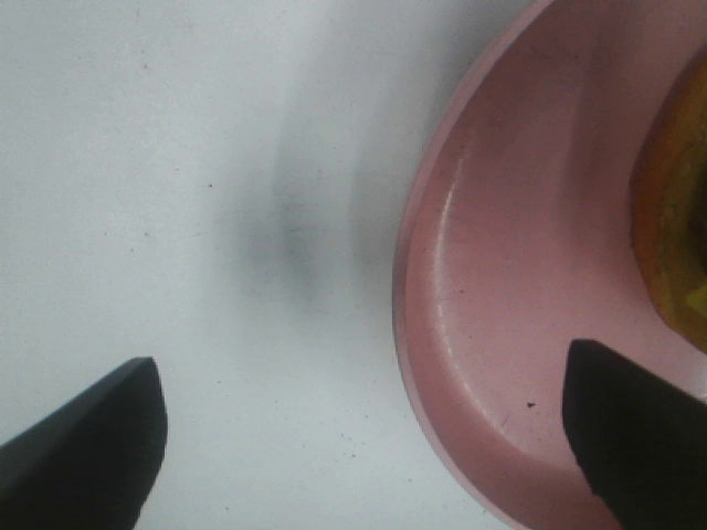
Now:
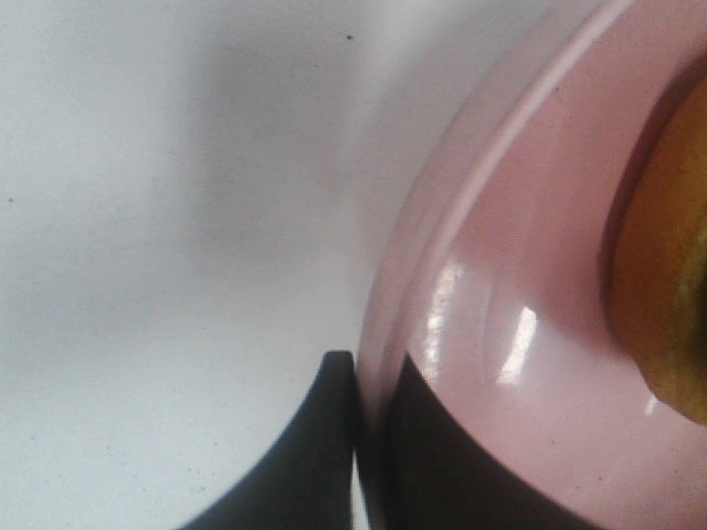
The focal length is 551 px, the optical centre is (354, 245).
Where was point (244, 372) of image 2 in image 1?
[363, 371]
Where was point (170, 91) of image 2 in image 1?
[303, 121]
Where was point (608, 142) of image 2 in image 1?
out of view
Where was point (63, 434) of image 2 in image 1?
[215, 401]
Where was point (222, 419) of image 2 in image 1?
[343, 410]
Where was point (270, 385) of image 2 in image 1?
[386, 387]
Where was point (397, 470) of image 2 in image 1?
on the gripper
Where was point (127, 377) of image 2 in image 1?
[264, 361]
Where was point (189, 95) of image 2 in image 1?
[318, 124]
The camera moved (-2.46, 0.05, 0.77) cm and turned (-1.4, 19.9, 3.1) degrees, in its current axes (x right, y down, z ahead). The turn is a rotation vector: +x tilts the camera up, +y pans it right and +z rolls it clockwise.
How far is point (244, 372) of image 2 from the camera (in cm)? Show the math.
Match in image 1: (363, 371)
Lens distortion: small
Corrected for the turn = (363, 371) rotated by (1.4, -19.9, -3.1) degrees = (172, 368)
Shift in x = 172 - 244 = -72 px
Pixels from centre = 172 - 354 = -182 px
Depth = (focal length · move right - pixels from centre · move ahead) / shift = (551 · (-2.46) - (-182) · 0.77) / (-72) = (-1355.46 - (-140.14)) / (-72) = -1215.32 / (-72) = 16.9 cm
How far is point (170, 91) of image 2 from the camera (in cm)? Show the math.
Match in image 1: (303, 121)
Lens distortion: small
Corrected for the turn = (303, 121) rotated by (1.4, -19.9, -3.1) degrees = (86, 102)
Shift in x = 86 - 170 = -84 px
Pixels from centre = 86 - 354 = -268 px
Depth = (focal length · move right - pixels from centre · move ahead) / shift = (551 · (-2.46) - (-268) · 0.77) / (-84) = (-1355.46 - (-206.36)) / (-84) = -1149.1 / (-84) = 13.7 cm
